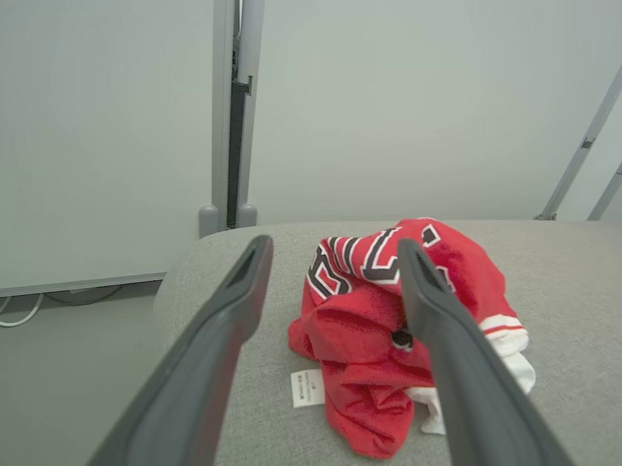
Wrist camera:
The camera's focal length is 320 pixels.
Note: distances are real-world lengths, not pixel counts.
the spot at 127,108 / the spot at 589,414 distance: 69 cm.
the spot at 375,263 / the spot at 90,289 distance: 78 cm.
the spot at 198,346 / the spot at 240,97 distance: 59 cm.
the spot at 198,346 z distance from camera: 7 cm.
depth to the spot at 127,108: 53 cm.
